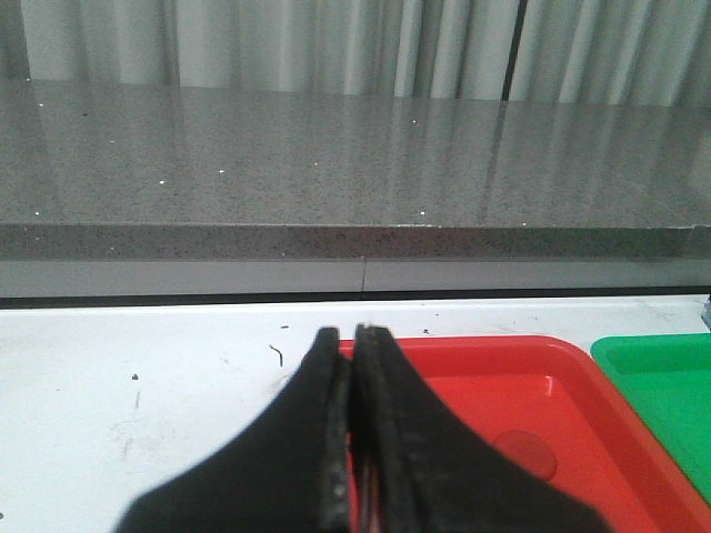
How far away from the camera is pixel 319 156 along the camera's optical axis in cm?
78.4

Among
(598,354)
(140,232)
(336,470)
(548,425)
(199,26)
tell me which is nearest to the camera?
(336,470)

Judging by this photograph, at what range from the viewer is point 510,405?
0.477m

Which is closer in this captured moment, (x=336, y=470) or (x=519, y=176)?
(x=336, y=470)

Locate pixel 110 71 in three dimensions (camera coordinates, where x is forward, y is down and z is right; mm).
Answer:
(1125, -349, -504)

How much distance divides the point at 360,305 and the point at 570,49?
899mm

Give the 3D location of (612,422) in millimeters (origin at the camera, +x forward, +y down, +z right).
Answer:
(437, 144, 204)

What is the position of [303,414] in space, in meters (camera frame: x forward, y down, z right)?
(0.083, 0.026, -0.008)

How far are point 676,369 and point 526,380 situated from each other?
0.504 ft

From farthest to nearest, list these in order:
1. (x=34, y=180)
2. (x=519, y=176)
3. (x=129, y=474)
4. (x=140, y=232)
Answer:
1. (x=519, y=176)
2. (x=34, y=180)
3. (x=140, y=232)
4. (x=129, y=474)

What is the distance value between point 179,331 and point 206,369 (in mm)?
69

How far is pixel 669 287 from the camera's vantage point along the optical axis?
0.672m

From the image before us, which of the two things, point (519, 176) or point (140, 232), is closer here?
point (140, 232)

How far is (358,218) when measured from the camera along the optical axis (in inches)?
23.35

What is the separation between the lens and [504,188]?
710mm

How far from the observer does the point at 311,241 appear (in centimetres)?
57.7

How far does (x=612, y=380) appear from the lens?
1.554ft

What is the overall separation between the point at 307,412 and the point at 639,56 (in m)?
1.406

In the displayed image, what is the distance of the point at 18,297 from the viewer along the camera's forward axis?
0.573m

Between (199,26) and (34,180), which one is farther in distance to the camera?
(199,26)

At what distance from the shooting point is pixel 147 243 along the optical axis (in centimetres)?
55.6

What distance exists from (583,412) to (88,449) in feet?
1.310

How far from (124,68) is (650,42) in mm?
1153
